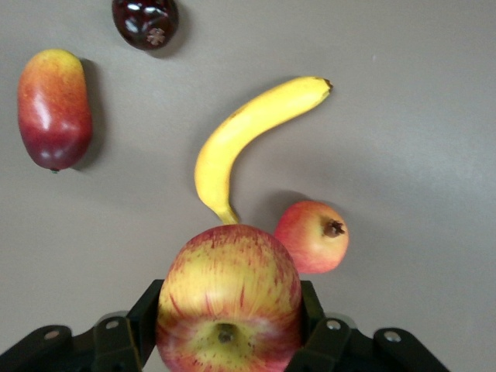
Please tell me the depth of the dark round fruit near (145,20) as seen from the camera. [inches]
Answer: 11
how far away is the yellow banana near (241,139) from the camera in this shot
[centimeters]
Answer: 31
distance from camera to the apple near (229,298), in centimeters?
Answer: 12
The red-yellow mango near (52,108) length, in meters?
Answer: 0.12
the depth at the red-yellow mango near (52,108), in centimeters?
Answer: 29
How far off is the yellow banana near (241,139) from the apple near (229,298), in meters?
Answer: 0.21
